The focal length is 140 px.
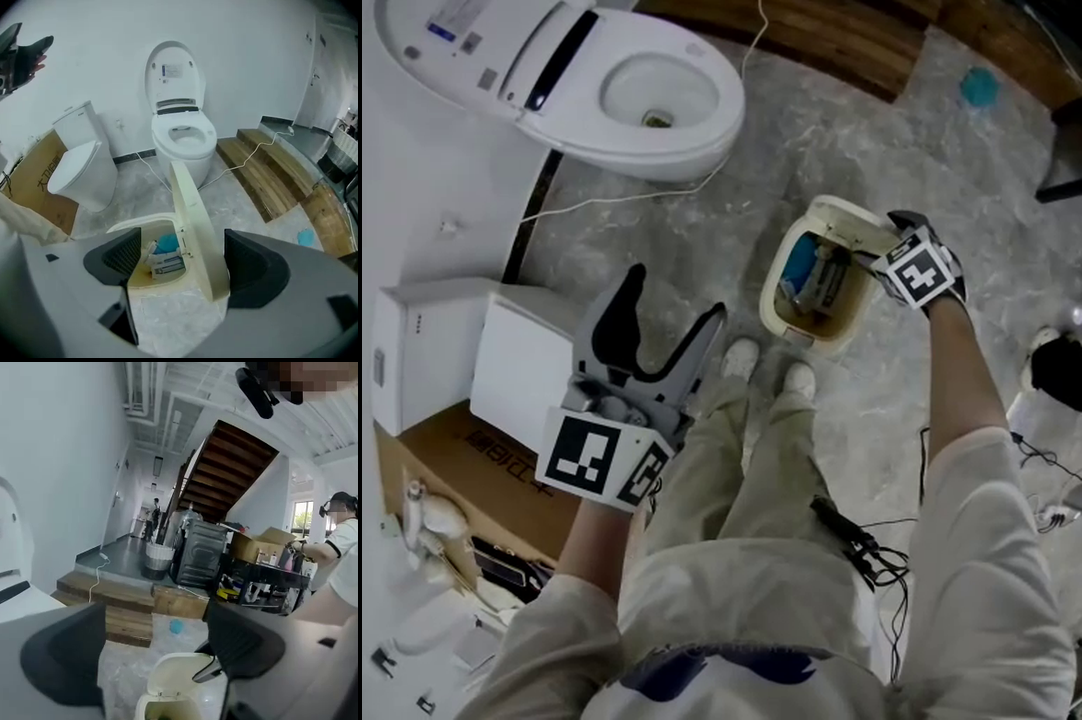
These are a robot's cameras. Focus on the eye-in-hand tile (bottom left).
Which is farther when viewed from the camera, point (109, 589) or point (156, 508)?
point (156, 508)

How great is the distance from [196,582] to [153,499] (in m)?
3.05

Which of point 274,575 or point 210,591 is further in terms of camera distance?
point 210,591

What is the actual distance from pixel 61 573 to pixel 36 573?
1.268 ft

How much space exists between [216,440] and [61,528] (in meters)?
2.50

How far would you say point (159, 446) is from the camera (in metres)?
2.53

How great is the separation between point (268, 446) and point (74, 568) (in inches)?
136.18

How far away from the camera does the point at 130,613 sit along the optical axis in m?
1.15

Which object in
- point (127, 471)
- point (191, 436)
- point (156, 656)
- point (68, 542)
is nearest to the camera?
point (156, 656)

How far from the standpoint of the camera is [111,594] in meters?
1.19

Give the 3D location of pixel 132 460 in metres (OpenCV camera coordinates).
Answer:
(-1.016, -1.817, 2.729)

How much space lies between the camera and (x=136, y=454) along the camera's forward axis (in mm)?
2936

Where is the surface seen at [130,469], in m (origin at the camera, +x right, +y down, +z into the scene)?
(-1.077, -1.682, 2.864)

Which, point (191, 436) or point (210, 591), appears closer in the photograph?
point (210, 591)

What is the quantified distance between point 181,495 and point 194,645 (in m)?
2.86

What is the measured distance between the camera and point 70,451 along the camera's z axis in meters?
0.77

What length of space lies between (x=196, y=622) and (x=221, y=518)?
2.77m

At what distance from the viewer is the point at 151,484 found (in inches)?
161.58

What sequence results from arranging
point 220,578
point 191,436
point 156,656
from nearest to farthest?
point 156,656 → point 220,578 → point 191,436

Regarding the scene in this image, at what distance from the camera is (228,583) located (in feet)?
6.62

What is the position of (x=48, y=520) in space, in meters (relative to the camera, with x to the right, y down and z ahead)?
(-0.964, -0.149, 0.758)

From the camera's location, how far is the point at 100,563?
1.57 metres

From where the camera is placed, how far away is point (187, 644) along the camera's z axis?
110.2 cm
